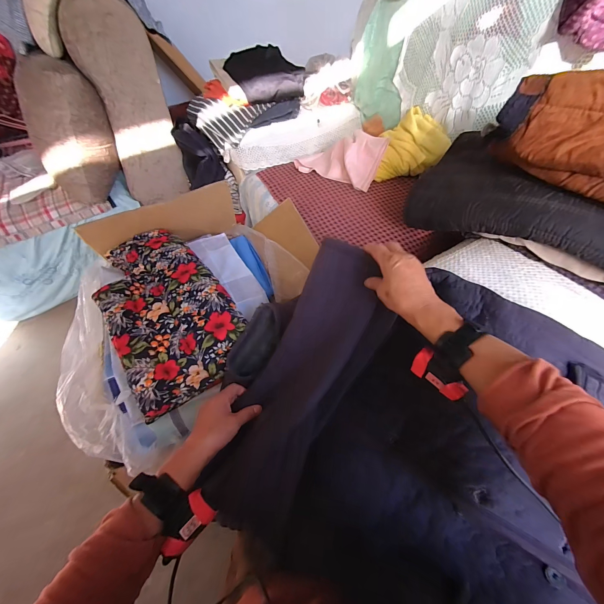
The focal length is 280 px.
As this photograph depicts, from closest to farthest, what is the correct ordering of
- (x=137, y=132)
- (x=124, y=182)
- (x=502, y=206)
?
(x=502, y=206) < (x=137, y=132) < (x=124, y=182)

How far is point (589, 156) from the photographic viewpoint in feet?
1.30

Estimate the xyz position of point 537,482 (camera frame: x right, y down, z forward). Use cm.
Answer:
(21.1, 16.2, 24.9)

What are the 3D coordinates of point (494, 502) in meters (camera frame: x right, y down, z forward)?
(0.229, 0.239, 0.331)

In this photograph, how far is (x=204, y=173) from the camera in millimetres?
1014

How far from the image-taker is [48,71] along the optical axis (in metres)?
0.73

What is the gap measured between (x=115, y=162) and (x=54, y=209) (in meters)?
0.27

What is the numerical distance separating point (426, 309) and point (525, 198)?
325 millimetres

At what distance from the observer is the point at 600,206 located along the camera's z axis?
422 millimetres

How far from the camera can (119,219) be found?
0.67 meters

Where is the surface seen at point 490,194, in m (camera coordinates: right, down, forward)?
(0.346, -0.198, 0.510)

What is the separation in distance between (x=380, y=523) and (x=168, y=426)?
382mm

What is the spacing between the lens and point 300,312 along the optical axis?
19.40 inches

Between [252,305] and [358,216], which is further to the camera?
[358,216]

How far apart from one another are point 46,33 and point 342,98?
89.5cm

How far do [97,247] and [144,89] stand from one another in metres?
0.55

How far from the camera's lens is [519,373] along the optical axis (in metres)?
0.26

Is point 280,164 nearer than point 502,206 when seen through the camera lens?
No

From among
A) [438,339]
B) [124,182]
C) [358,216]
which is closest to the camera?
[438,339]

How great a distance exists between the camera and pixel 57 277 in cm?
110.1

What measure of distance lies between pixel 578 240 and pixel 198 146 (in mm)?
1051

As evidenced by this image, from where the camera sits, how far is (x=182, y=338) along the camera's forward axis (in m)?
0.51

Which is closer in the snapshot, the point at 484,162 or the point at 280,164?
the point at 484,162
